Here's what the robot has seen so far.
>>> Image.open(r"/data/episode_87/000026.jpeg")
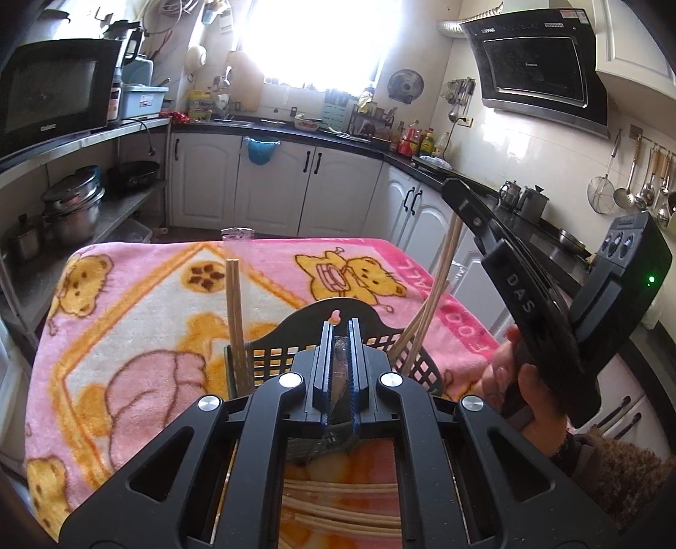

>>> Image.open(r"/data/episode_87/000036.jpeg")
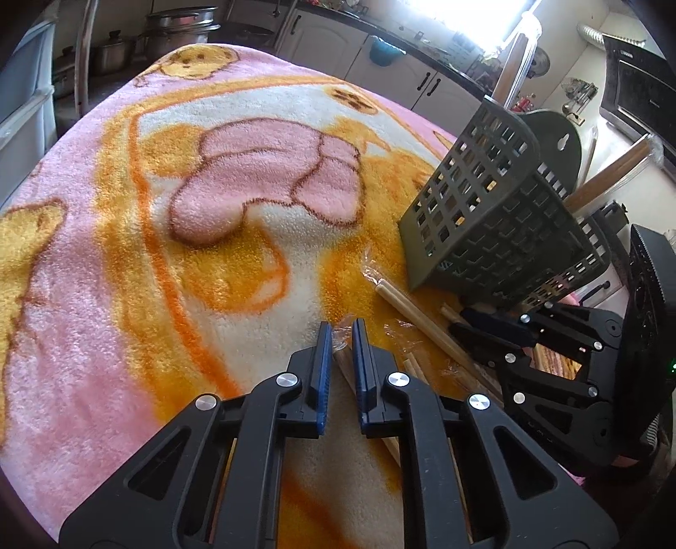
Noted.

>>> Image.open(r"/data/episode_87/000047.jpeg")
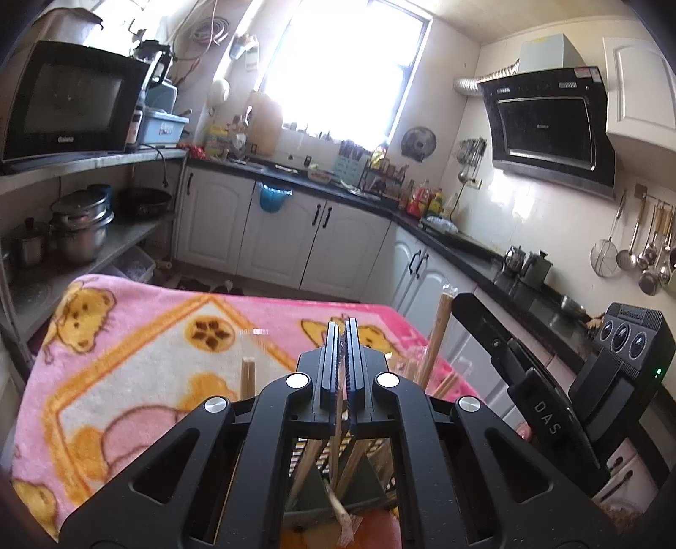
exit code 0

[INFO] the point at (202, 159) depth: 118.8 centimeters
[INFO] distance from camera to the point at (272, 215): 140.2 centimeters
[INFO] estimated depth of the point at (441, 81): 169.2 centimeters
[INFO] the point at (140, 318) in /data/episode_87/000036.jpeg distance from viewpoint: 8.9 centimeters
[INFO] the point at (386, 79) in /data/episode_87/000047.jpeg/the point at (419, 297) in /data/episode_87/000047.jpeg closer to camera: the point at (419, 297) in /data/episode_87/000047.jpeg
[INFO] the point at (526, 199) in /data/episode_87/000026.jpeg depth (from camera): 91.8 centimeters
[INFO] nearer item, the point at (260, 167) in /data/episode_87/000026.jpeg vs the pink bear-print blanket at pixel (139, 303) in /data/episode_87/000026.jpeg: the pink bear-print blanket at pixel (139, 303) in /data/episode_87/000026.jpeg
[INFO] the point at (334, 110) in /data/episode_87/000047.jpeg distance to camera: 178.7 centimeters
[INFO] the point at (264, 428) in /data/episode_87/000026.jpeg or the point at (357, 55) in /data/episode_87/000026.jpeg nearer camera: the point at (264, 428) in /data/episode_87/000026.jpeg
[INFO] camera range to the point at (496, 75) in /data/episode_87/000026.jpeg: 97.8 centimeters
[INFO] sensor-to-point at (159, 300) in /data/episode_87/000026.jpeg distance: 33.7 centimeters
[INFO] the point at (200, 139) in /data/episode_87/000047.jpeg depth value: 146.5 centimeters
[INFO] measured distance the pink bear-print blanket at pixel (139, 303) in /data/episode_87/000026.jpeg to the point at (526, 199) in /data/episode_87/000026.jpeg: 136.0 centimeters
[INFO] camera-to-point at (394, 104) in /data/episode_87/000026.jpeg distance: 171.5 centimeters
